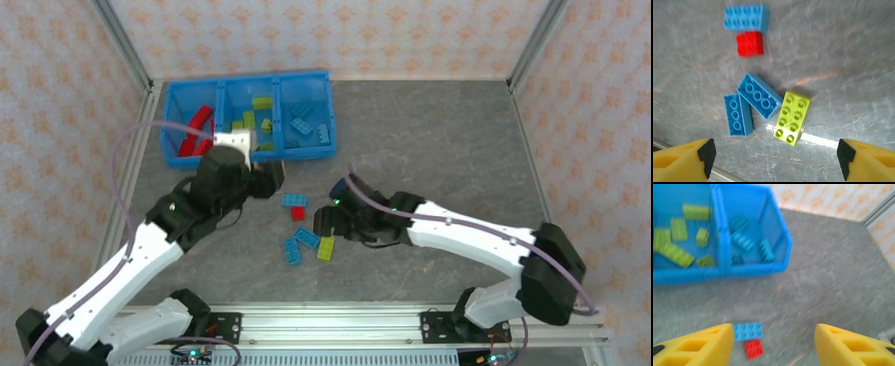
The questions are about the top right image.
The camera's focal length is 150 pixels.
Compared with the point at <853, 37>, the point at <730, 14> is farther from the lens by 4.6 cm.
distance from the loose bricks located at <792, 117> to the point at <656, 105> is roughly 34.6 cm
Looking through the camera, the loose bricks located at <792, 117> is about 18.5 cm away.
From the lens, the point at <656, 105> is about 35.0 cm away.
